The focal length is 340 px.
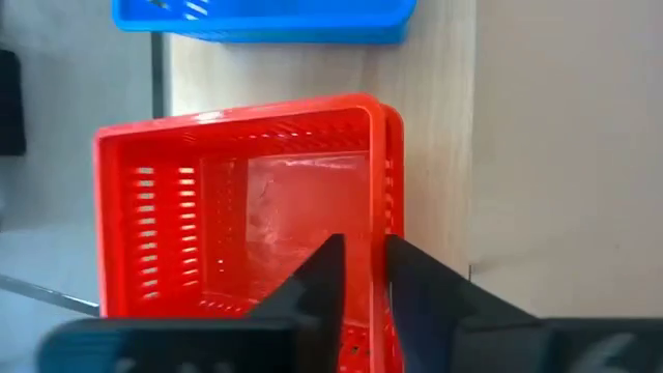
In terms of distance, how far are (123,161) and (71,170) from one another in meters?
2.137

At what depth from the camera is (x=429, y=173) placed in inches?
7.13

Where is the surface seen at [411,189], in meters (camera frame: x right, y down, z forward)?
(0.043, 0.000, 0.185)

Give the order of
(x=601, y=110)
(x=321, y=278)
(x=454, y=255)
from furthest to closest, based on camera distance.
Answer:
(x=601, y=110)
(x=454, y=255)
(x=321, y=278)

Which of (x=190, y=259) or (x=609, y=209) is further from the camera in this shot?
(x=609, y=209)

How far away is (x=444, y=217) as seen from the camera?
17.9cm

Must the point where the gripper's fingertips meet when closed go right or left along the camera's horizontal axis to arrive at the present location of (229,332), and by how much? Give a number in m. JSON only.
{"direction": "left", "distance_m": 0.021}

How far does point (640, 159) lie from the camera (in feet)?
0.845

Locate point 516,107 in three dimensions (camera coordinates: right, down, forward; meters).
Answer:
(0.156, -0.071, 0.286)

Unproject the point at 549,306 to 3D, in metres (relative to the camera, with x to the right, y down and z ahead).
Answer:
(0.186, 0.101, 0.288)

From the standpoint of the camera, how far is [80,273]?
1.884 meters

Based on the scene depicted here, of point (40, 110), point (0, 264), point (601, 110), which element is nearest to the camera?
point (601, 110)

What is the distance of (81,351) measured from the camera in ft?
0.117

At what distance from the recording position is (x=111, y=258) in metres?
0.161

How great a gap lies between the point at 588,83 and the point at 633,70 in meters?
0.029

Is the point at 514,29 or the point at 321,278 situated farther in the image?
the point at 514,29

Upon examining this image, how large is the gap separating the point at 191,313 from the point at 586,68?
0.340 metres

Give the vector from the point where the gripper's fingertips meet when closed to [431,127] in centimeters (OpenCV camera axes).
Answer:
(4.2, -5.2, 7.0)

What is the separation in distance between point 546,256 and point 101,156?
0.329 m

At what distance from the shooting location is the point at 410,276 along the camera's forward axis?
0.077 m

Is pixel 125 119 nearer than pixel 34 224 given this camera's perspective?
Yes

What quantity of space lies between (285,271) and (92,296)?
2202mm

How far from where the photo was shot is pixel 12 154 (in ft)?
6.266

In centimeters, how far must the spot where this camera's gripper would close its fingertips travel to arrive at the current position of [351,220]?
6.6

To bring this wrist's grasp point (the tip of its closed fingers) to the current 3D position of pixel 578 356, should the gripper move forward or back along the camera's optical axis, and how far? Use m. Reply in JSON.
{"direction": "back", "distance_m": 0.074}

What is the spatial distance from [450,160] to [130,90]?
1837 mm

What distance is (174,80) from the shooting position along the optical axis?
243mm
